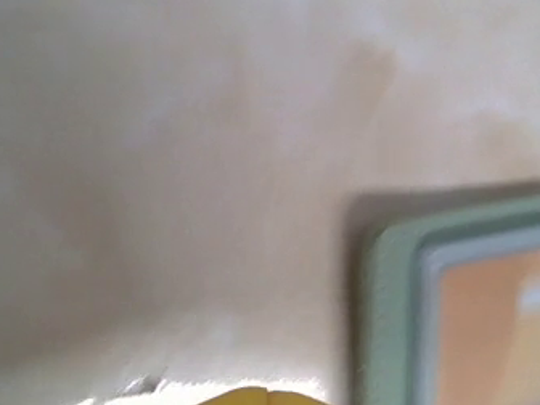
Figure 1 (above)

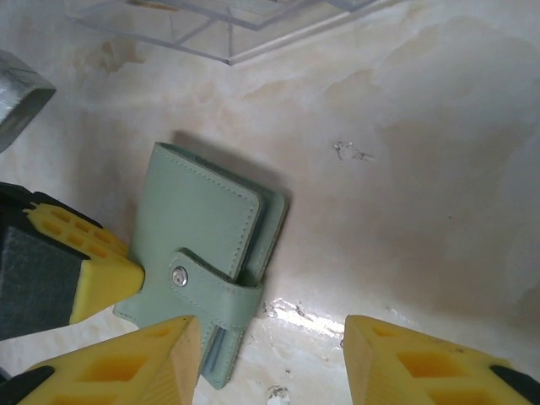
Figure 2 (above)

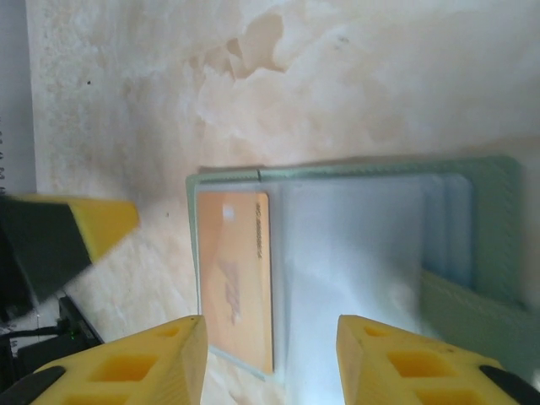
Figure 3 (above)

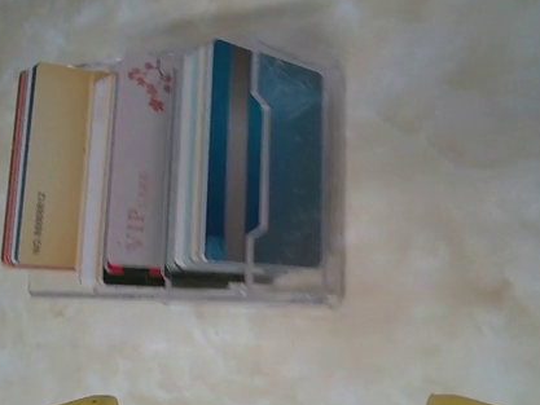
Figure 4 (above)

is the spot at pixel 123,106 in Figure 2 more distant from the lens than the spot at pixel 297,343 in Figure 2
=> Yep.
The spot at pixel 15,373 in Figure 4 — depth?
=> About 30.5 cm.
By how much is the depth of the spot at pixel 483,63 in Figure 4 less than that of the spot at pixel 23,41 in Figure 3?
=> 32.5 cm.
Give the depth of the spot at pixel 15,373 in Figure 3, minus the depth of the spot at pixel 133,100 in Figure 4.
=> 13.7 cm.
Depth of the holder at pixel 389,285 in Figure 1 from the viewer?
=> About 13.1 cm.
